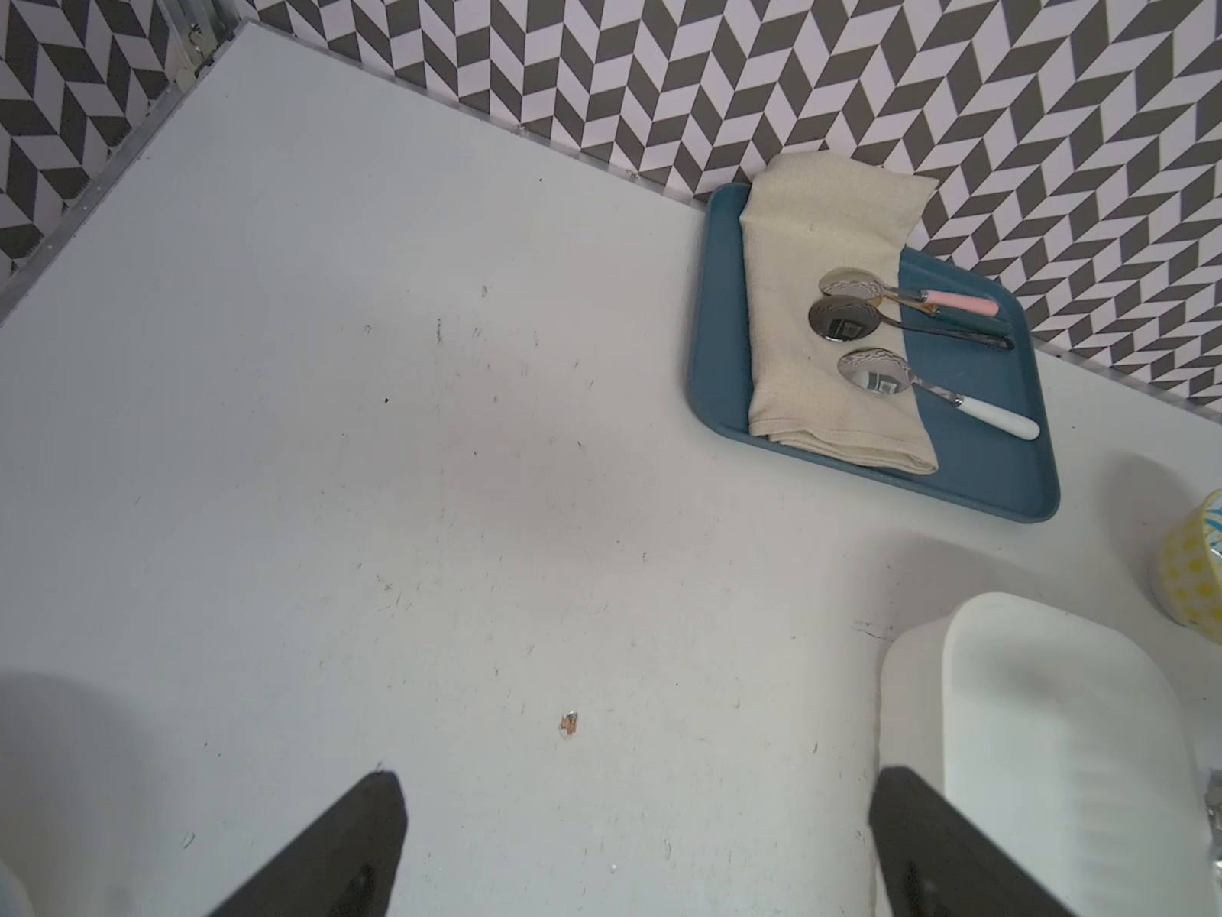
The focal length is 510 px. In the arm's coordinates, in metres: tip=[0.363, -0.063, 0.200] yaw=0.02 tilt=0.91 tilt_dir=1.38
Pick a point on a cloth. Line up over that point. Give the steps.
Cloth: at (832, 212)
Spot straight below the gripper: (497, 732)
Error right in the picture: about 0.237 m
Error up in the picture: about 0.355 m
Picture right, in the arm's axes = (cos(yaw), sin(yaw)) = (cos(0.02), sin(0.02)) = (1.000, 0.020)
Picture up, in the arm's axes = (-sin(yaw), cos(yaw)) = (-0.020, 1.000)
Move = error right * picture right + error up * picture up = 0.237 * (1.000, 0.020) + 0.355 * (-0.020, 1.000) = (0.230, 0.360) m
Goal = tip + move = (0.363, -0.063) + (0.230, 0.360) = (0.593, 0.297) m
Length of the move = sqrt(0.230^2 + 0.360^2) = 0.427 m
Lined up already (within 0.02 m)? 0.427 >= 0.02, so no
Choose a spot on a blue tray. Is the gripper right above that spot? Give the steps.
Blue tray: at (994, 475)
Spot straight below the gripper: (497, 732)
Error right in the picture: about 0.376 m
Error up in the picture: about 0.170 m
Picture right, in the arm's axes = (cos(yaw), sin(yaw)) = (cos(0.02), sin(0.02)) = (1.000, 0.020)
Picture up, in the arm's axes = (-sin(yaw), cos(yaw)) = (-0.020, 1.000)
Move = error right * picture right + error up * picture up = 0.376 * (1.000, 0.020) + 0.170 * (-0.020, 1.000) = (0.373, 0.178) m
Goal = tip + move = (0.363, -0.063) + (0.373, 0.178) = (0.736, 0.115) m
Length of the move = sqrt(0.373^2 + 0.178^2) = 0.413 m
Lined up (within 0.02 m)? 0.413 >= 0.02, so no
